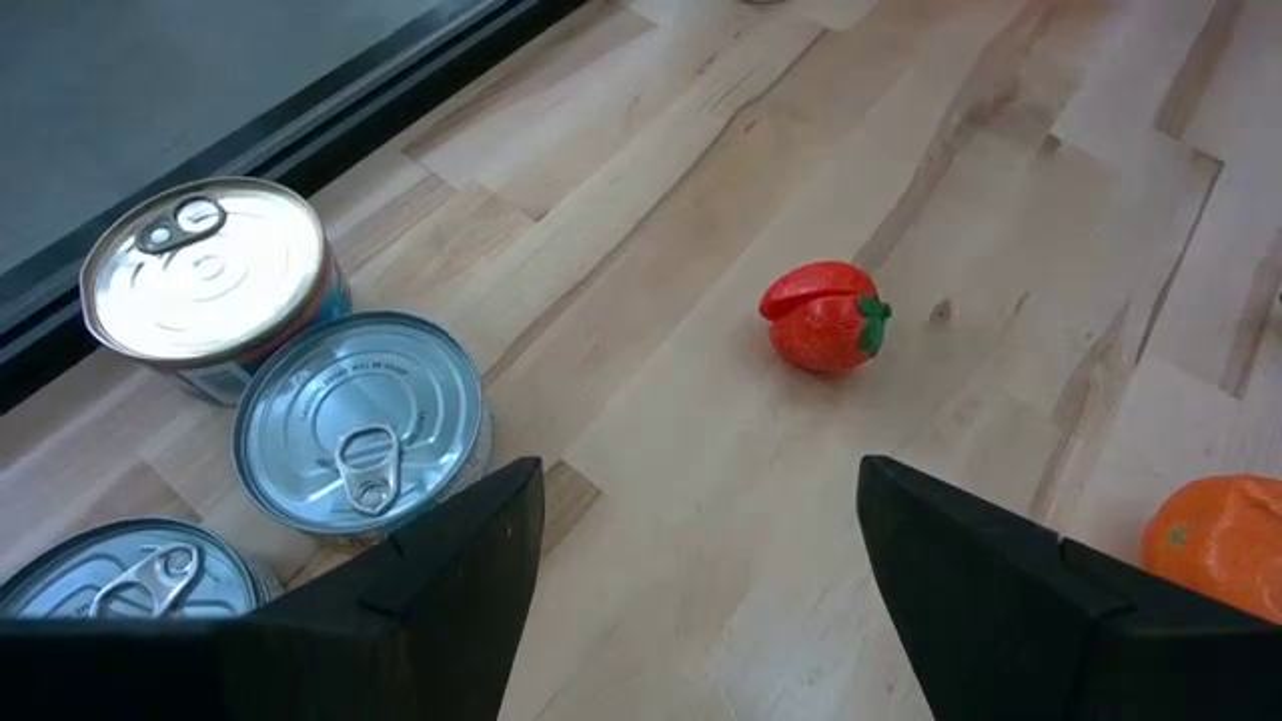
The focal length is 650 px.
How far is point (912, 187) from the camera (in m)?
0.338
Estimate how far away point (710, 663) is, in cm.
22.3
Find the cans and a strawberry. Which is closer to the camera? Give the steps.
Cans: pixel (361, 425), depth ≈ 22.6 cm
Strawberry: pixel (824, 321), depth ≈ 25.3 cm
Compare the depths: 22.6 < 25.3
Closer to the camera: cans
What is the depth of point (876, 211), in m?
0.329
